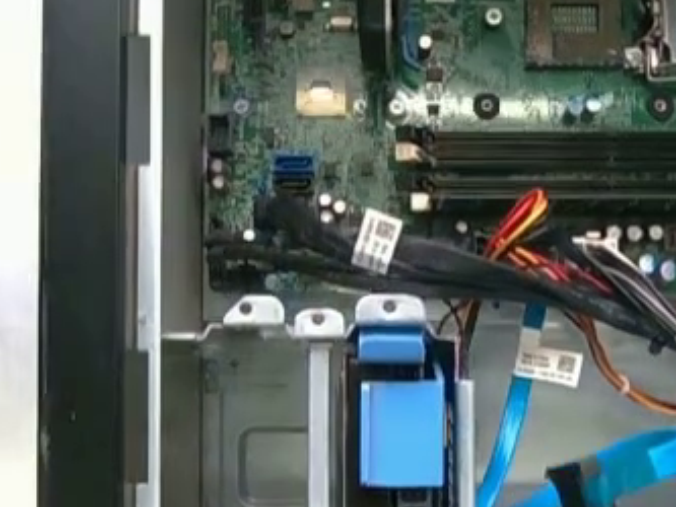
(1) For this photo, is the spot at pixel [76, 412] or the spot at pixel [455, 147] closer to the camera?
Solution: the spot at pixel [76, 412]
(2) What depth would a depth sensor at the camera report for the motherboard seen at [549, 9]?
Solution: 35.2 cm
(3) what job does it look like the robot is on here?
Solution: It looks like work on the inside of an opened desktop computer, either assembly or disassembly.
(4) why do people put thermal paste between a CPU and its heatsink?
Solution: It fills tiny air gaps so heat moves from the chip to the heatsink more easily.
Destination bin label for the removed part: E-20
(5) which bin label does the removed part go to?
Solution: E-20
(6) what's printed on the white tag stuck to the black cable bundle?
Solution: A square 2D code and small text
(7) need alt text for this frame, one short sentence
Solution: Top-down view inside an open computer case, with a green circuit board, bundled cables and blue plastic parts.
